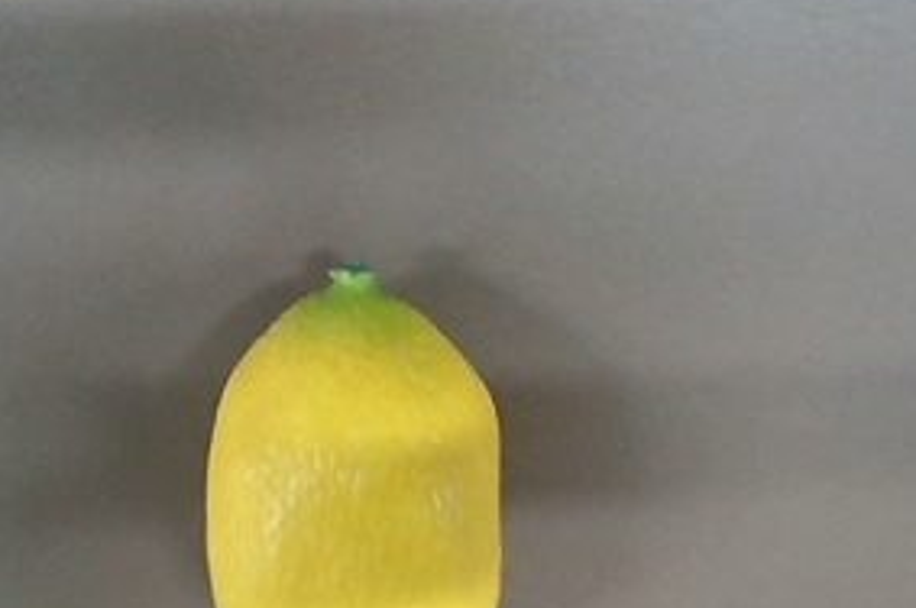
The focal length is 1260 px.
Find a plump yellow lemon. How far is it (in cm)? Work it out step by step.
Position in the image: (354, 519)
Edges: (208, 491), (496, 491)
Size in the image = 496 - 208 = 288 px
Actual size ~ 5.4 cm
Distance = focal length * actual size / size in the image = 1260 * 5.4 / 288 = 23.6 cm
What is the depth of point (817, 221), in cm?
27.0
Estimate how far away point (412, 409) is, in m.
0.23
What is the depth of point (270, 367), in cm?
23.4
